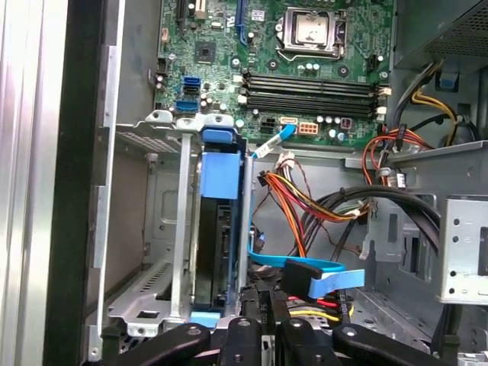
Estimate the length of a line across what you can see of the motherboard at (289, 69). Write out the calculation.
Physical size ≈ 24.7 cm
Edge pixels: (158, 64), (388, 74)
Size in pixels = sqrt((388 - 158)^2 + (74 - 64)^2) = 230 px
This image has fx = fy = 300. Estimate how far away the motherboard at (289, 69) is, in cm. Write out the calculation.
Depth = focal length * physical size / size in pixels = 300 * 24.7 / 230 = 32.2 cm
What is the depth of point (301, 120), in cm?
32.2
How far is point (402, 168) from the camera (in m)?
0.291
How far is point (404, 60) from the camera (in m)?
0.321
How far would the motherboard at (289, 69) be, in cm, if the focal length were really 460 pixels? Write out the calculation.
Depth = focal length * physical size / size in pixels = 460 * 24.7 / 230 = 49.4 cm
